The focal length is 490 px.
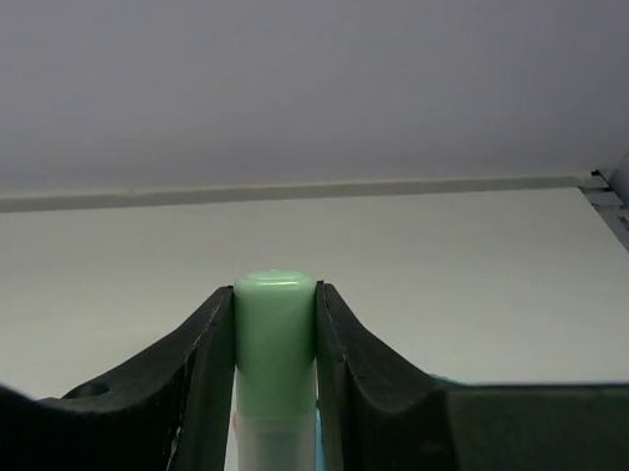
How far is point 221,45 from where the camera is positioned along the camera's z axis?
425mm

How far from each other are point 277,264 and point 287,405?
0.303m

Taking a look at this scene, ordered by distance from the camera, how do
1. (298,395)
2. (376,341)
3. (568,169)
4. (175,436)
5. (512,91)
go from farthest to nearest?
(568,169) → (512,91) → (298,395) → (376,341) → (175,436)

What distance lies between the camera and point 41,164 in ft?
1.593

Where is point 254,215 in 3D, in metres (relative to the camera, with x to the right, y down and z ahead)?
(-0.060, -0.020, 0.485)

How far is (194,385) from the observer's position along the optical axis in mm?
81

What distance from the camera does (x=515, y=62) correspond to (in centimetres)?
47.4

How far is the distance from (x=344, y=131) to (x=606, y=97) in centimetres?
27.2

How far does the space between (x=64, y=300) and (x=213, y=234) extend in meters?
0.141

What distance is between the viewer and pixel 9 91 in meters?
0.426

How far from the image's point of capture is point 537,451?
0.031m

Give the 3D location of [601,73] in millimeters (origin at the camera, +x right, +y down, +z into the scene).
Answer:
(284, -161, 495)

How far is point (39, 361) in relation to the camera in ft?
1.175

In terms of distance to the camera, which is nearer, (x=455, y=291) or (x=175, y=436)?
(x=175, y=436)

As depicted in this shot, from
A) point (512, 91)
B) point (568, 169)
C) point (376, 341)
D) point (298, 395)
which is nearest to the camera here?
point (376, 341)

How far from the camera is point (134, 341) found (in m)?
0.376

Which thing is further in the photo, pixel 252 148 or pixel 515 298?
pixel 252 148

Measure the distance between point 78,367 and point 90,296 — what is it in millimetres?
68

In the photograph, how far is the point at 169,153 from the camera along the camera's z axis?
0.496 meters

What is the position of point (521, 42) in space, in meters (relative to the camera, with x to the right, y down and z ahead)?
(0.192, -0.179, 0.461)

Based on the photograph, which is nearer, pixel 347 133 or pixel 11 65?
pixel 11 65

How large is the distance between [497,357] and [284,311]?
0.983ft

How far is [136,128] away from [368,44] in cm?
23.5
